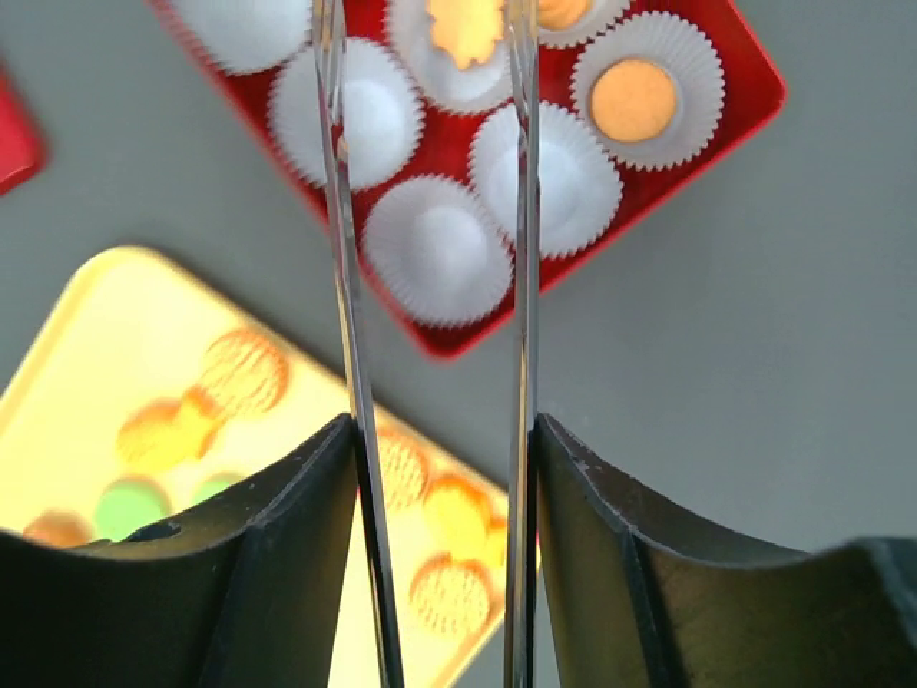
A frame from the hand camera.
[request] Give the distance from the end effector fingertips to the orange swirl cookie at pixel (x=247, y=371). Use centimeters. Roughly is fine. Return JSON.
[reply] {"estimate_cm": 20}
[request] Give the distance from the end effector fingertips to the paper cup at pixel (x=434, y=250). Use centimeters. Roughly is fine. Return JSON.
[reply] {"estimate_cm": 17}
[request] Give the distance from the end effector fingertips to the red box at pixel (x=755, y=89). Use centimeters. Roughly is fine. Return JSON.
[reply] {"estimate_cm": 22}
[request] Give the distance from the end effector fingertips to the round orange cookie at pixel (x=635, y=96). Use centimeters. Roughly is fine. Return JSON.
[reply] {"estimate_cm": 23}
